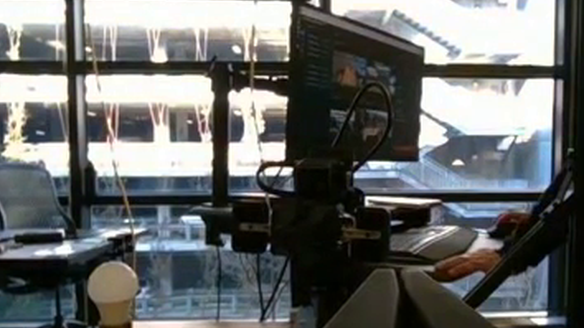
Prompt: In the actual world, the point at (355, 43) is how far from the point at (324, 127)? Tell me briefly.
Response: Just about 0.25m.

Prompt: In the actual world, the point at (545, 239) is how far from the point at (94, 224)? Tell me briefly.
Response: Just about 3.36m.

Prompt: In the actual world, the point at (121, 121) is how far from the point at (63, 172)? Tell me briefly.
Response: Just about 0.50m.

Prompt: Please identify which of the point at (355, 43) and the point at (545, 239) is nearest the camera. Tell me briefly.
Response: The point at (545, 239) is in front.

Prompt: Estimate the camera's range to the point at (94, 224). Tell me briefly.
Response: Maybe 3.64m.

